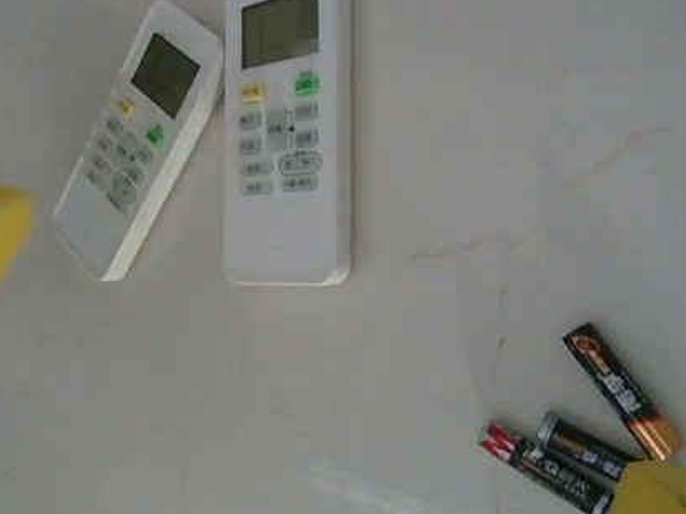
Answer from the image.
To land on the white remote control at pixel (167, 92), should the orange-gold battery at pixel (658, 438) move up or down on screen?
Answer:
Up.
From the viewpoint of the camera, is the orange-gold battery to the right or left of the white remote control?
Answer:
Right.
